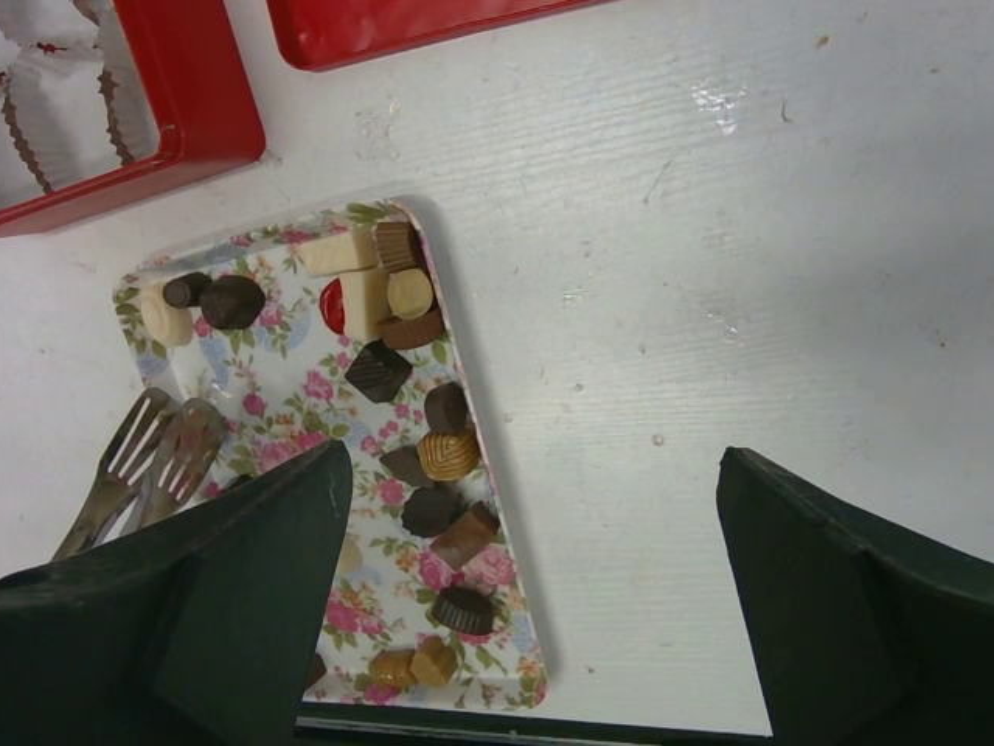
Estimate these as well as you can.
If this photo were rotated 180 degrees, would the tray at column 264, row 372 end up right of centre?

Yes

Suppose you trimmed away the right half of the picture. Would most of the tray at column 264, row 372 remain?

Yes

